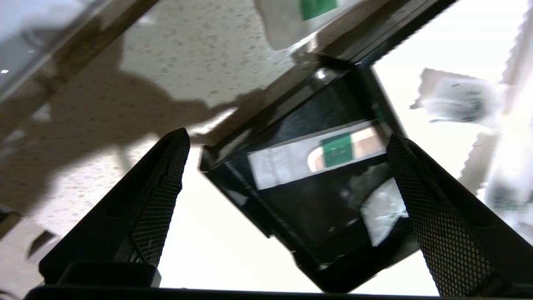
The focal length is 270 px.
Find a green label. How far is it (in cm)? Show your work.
Location: (335, 145)
Edges: (323, 154), (351, 146)
Apparent size = √((351 − 323)² + (154 − 146)²) = 29 px
Physical size ≈ 2.7 cm
Depth = focal length × physical size ÷ apparent size = 270 × 2.7 ÷ 29 = 25.1 cm
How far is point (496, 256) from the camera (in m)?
0.07
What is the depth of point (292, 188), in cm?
25.8
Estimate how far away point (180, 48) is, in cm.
20.3
